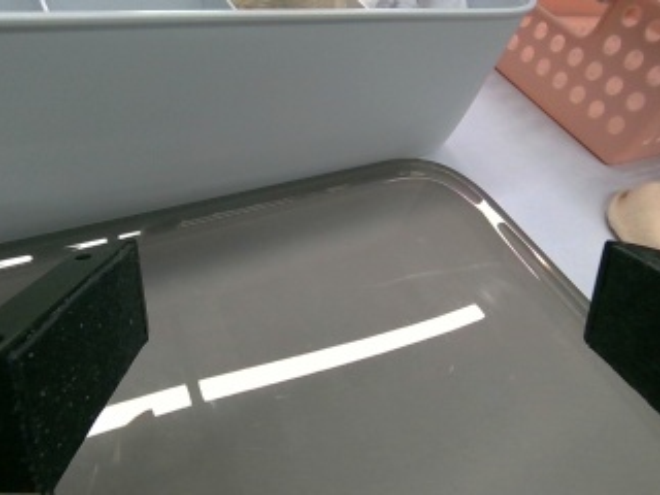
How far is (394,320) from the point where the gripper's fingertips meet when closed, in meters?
0.050

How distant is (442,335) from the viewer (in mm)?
158

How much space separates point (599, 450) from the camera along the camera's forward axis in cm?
14.4

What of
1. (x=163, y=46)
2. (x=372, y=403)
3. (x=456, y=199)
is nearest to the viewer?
(x=163, y=46)

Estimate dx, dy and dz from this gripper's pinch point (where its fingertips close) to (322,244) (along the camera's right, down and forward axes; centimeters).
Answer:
(-1.0, -0.8, 5.6)

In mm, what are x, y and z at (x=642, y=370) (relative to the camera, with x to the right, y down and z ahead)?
(54, 21, 78)

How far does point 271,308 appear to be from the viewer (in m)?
0.146

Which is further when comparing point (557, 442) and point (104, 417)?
point (557, 442)

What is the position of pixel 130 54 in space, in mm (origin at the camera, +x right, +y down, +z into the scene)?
(-48, -47, 106)

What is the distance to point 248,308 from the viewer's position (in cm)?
14.3

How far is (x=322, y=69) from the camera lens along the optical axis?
0.141 meters

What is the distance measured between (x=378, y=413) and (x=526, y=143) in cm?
19.8

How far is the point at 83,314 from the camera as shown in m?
0.067

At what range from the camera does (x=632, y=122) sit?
250mm

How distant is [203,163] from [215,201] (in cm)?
2.0

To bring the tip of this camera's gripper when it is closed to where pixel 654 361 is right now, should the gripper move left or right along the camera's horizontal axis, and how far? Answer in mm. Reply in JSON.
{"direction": "right", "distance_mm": 47}

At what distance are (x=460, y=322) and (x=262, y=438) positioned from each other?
82 mm

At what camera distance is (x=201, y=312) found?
138 millimetres

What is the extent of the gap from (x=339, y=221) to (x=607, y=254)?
0.105 meters

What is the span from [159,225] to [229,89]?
0.054m

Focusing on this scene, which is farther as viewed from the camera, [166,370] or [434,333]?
[434,333]

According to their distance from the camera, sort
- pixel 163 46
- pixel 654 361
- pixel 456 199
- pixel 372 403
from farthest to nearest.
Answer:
pixel 456 199, pixel 372 403, pixel 163 46, pixel 654 361

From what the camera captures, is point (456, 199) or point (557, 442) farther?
point (456, 199)

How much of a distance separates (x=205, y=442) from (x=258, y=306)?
0.044 m

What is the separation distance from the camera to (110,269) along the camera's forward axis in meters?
0.075

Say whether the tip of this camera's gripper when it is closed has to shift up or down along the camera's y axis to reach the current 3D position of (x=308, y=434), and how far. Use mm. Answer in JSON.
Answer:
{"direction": "down", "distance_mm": 46}

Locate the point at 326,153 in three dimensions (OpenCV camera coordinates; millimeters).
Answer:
(-1, -38, 179)
